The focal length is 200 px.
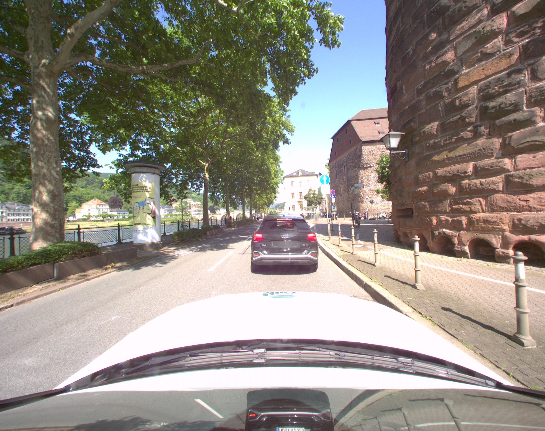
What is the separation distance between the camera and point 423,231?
6068 millimetres

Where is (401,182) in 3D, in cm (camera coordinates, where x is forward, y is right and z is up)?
(694, 426, 106)

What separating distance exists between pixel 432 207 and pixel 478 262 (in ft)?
5.50

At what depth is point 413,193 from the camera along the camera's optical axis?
6353mm

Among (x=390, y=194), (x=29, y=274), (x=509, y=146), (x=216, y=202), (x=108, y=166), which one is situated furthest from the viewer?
(x=216, y=202)

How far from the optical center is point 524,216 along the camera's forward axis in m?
4.20

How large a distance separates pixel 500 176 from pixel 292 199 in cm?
6466

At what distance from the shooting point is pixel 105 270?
21.1ft

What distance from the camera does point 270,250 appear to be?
16.5 ft

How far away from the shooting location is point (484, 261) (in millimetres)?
4736

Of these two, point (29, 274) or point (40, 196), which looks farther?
point (40, 196)

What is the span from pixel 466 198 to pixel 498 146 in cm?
122

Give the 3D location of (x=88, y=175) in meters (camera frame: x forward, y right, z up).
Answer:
(12.76, -11.76, 2.39)

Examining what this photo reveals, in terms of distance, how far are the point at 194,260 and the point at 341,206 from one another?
45.2m

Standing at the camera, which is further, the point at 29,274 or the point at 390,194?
the point at 390,194

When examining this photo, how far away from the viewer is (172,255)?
29.1 ft

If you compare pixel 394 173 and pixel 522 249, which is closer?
pixel 522 249

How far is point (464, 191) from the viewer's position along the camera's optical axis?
502cm

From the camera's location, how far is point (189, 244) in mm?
12252

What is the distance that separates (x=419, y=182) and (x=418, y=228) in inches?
55.1

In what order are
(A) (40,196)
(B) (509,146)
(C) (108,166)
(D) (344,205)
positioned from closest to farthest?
(B) (509,146)
(A) (40,196)
(C) (108,166)
(D) (344,205)

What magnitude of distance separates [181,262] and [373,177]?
38.6m

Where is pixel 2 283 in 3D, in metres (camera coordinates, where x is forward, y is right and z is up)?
(4.30, -5.76, -1.44)
